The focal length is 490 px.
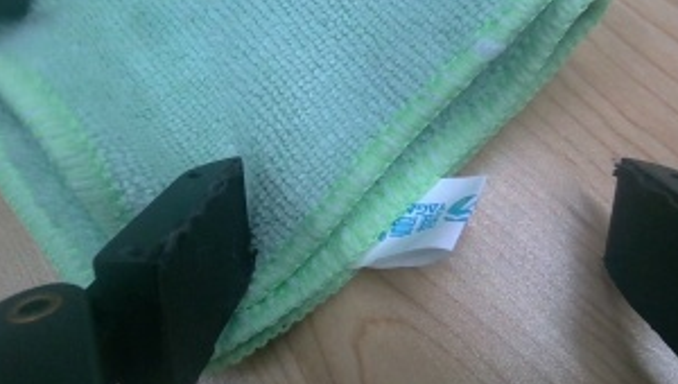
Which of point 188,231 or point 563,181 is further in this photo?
point 563,181

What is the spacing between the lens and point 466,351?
0.325ft

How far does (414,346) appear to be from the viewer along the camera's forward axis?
0.101 metres

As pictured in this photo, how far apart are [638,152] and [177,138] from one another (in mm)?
101

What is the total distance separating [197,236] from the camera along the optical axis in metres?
0.072

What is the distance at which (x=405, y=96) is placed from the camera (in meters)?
0.088

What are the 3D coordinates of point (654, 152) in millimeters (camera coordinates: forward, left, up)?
(105, -72, 9)

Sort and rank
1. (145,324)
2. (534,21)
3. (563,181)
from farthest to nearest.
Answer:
(563,181) → (534,21) → (145,324)

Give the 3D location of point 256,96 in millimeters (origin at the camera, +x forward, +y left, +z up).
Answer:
(97, 16, 19)

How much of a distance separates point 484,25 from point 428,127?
0.021 metres

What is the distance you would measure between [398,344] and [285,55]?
63 millimetres

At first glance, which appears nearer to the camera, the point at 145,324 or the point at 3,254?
the point at 145,324

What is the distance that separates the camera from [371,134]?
88 millimetres

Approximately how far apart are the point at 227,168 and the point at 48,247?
0.041m

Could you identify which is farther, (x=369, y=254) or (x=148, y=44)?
(x=148, y=44)

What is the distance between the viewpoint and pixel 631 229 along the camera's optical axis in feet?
0.258

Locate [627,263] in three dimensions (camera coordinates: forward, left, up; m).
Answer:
(0.080, -0.049, -0.012)

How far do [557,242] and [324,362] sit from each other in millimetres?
55

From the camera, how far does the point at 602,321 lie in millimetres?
97

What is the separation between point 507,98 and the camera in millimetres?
91

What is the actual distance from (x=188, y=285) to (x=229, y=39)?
55 mm

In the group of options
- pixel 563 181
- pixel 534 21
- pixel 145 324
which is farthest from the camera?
pixel 563 181

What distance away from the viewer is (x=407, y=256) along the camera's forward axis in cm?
9.2
